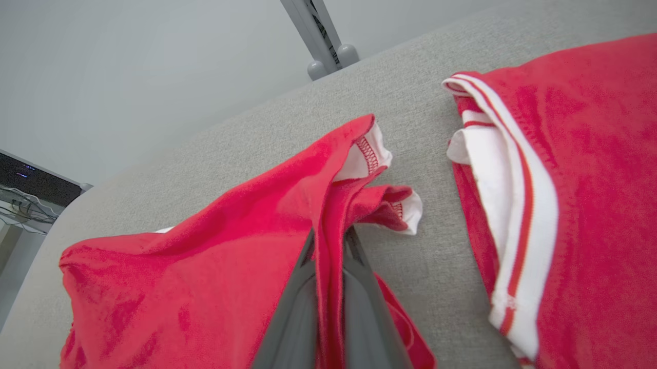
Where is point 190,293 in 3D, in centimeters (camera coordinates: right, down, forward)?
(-9.8, 6.3, 17.9)

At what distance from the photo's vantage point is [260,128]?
0.290 m

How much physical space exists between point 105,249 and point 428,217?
10.41 inches

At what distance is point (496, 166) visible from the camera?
114mm

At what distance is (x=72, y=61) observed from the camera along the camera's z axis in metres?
0.514

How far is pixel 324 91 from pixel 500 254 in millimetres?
232

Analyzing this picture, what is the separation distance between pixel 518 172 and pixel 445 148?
0.214 ft

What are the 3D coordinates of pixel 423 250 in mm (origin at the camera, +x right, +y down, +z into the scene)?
(54, 25, 144)

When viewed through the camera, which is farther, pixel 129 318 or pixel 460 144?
pixel 129 318

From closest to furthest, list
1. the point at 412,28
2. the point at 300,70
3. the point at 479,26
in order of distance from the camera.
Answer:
the point at 479,26 < the point at 412,28 < the point at 300,70

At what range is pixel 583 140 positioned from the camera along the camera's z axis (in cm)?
11.2

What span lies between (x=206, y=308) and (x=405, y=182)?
15.8 cm

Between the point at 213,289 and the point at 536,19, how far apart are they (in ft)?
1.062

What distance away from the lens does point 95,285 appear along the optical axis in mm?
212

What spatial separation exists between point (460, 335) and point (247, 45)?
0.591m

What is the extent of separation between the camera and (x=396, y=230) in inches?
5.96

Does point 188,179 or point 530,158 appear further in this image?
point 188,179

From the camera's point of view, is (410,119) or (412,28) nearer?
(410,119)

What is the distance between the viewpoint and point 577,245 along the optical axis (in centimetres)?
9.5

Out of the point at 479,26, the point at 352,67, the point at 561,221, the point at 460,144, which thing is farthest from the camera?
the point at 352,67

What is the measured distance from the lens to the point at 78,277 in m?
0.218

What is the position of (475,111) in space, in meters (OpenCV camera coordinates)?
(0.081, -0.052, 0.139)

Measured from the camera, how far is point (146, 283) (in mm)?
200
